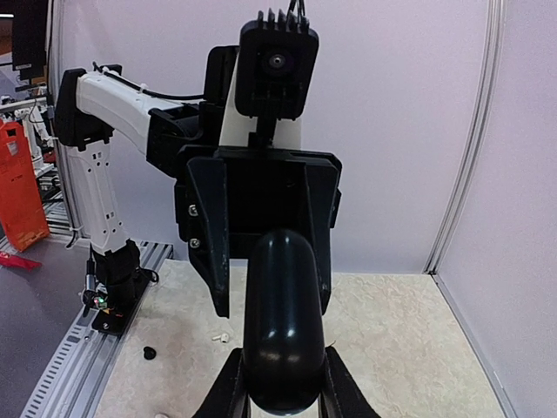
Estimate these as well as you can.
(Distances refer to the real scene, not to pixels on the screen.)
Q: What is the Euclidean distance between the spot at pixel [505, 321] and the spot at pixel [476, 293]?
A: ~11.8 cm
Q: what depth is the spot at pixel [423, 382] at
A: The depth is 43.1 cm.
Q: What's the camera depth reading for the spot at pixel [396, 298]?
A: Approximately 64.0 cm.
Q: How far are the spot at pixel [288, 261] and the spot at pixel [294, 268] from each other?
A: The distance is about 0.3 cm.
